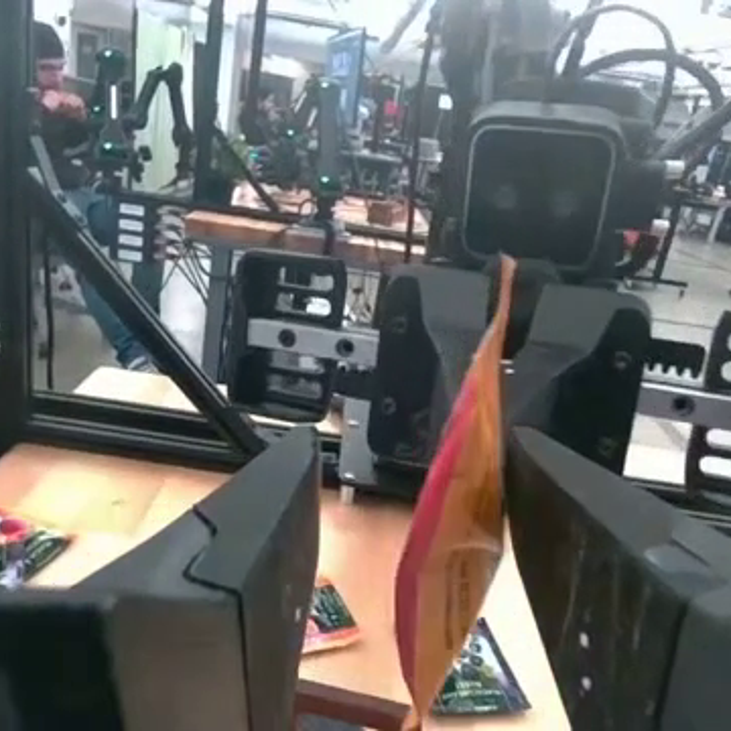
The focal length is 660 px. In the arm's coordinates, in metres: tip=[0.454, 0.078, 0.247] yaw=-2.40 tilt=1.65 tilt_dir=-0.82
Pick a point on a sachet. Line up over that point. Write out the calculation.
Sachet: at (455, 478)
Spot straight below the gripper: below the image
Error right in the image: about 0.005 m
Error up in the image: about -0.011 m (measured parallel to the ground, though from here the point appears above the landing spot)
Image right, in the arm's axes = (cos(yaw), sin(yaw)) = (cos(-2.40), sin(-2.40)) = (-0.737, -0.675)
Image up, in the arm's axes = (-sin(yaw), cos(yaw)) = (0.675, -0.737)
Move = error right * image right + error up * image up = 0.005 * (-0.737, -0.675) + (-0.011) * (0.675, -0.737) = (-0.011, 0.005) m
New position = tip + move = (0.454, 0.078) + (-0.011, 0.005) = (0.443, 0.083) m
Length of the move = sqrt((-0.011)^2 + 0.005^2) = 0.012 m
Lined up already (within 0.02 m)? 0.012 < 0.02, so yes
